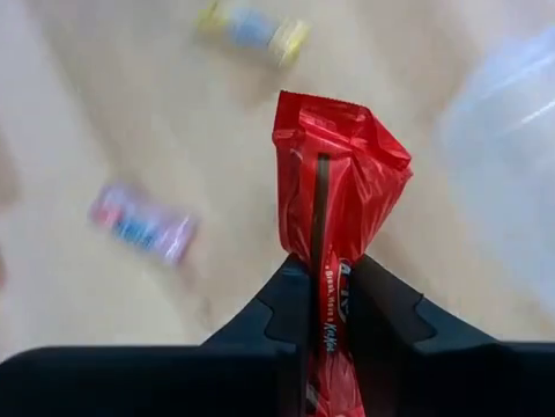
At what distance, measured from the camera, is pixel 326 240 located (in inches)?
3.39

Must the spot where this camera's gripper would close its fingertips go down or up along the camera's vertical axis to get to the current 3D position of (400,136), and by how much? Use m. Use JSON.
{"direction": "up", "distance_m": 0.062}

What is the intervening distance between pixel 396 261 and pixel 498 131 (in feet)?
0.333

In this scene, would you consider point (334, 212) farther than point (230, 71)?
No

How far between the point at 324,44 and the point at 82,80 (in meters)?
0.150

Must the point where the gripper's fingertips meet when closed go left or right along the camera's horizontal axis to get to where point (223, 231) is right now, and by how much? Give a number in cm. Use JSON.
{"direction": "left", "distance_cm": 4.8}

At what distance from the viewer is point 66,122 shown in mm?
232

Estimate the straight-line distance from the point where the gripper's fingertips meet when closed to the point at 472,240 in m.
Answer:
0.144

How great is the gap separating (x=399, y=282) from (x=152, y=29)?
22.5 cm

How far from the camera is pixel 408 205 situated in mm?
217

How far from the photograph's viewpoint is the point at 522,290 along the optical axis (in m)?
0.209

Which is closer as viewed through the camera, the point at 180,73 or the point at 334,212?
the point at 334,212

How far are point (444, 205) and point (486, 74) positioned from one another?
0.086 metres

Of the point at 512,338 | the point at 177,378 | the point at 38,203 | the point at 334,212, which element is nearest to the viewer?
the point at 177,378

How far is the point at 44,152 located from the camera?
23.1cm

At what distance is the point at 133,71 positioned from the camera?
23.3 centimetres

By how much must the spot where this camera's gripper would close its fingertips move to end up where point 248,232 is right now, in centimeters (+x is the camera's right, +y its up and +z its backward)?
(-3.4, 0.5, -11.2)

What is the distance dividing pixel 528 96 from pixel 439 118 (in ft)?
0.189

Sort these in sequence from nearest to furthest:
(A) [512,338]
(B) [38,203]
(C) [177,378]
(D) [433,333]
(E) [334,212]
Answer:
(C) [177,378] < (D) [433,333] < (E) [334,212] < (A) [512,338] < (B) [38,203]

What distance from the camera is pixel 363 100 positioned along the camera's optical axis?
0.224 meters

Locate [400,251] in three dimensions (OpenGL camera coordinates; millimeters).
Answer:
(73, -26, -215)

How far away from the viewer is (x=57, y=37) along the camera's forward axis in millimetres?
237

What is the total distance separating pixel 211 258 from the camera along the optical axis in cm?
22.0

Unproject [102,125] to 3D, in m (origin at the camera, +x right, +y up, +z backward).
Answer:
(-0.106, 0.050, -0.230)

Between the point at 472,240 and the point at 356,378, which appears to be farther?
the point at 472,240

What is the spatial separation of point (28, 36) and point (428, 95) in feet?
0.821

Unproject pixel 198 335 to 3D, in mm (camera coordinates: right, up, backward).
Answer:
(-45, -73, -217)
